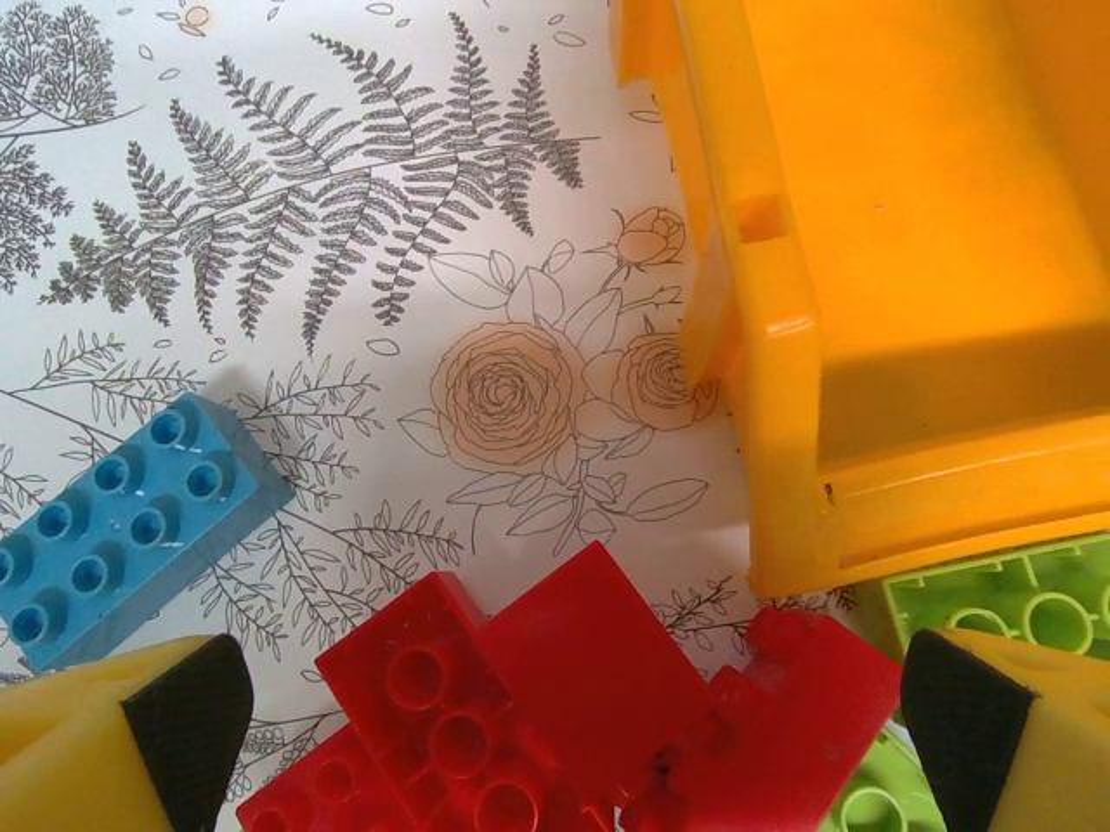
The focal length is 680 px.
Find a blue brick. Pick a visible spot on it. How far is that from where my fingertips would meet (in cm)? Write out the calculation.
Where the fingertips would meet: pixel (573, 664), depth ≈ 9.4 cm
Blue brick: pixel (163, 507), depth ≈ 15.4 cm
Ahead = object depth − fingertip depth = 15.4 − 9.4 = 6.0 cm
Right of the fingertips ≈ -9.3 cm
Down from the fingertips ≈ -1.4 cm
Distance = √(ahead² + right² + down²) = √(6.0² + (-9.3)² + (-1.4)²) = 11.2 cm
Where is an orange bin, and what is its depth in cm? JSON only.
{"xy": [895, 160], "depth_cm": 18.0}
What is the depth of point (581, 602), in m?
0.13
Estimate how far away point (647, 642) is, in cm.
13.0
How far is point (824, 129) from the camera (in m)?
0.18
